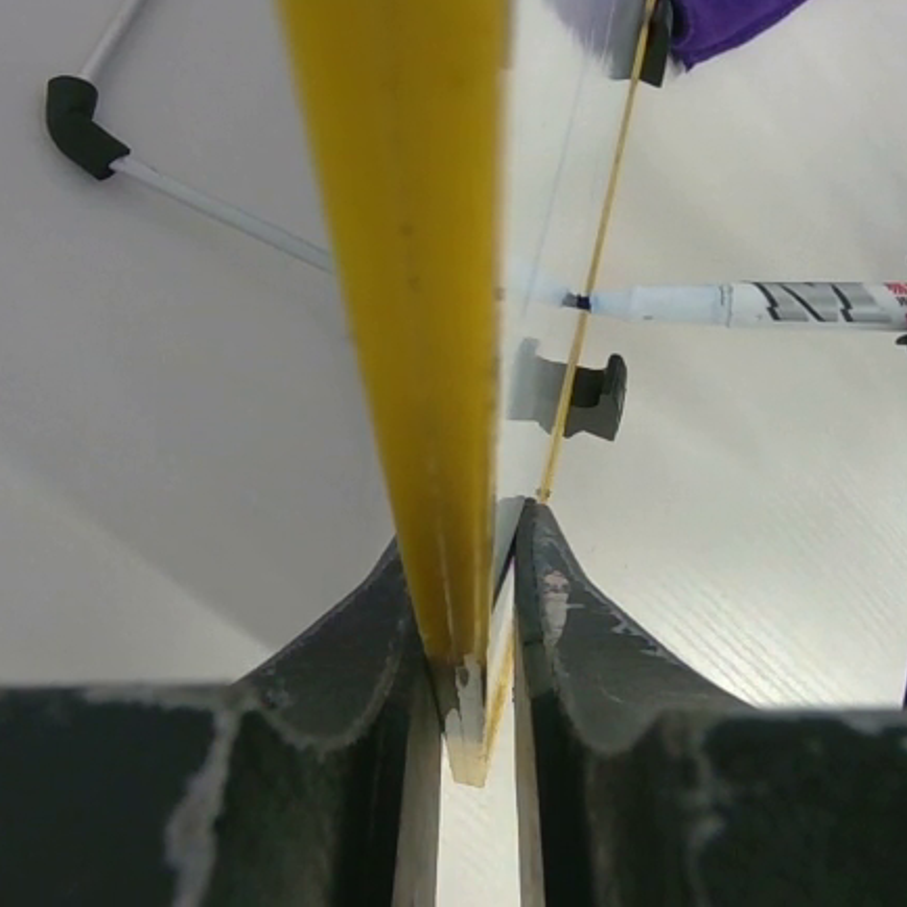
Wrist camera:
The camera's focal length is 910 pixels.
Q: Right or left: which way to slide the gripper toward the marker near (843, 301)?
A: Right
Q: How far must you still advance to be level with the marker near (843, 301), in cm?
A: 5.3 cm
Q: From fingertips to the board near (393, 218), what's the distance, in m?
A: 0.103 m
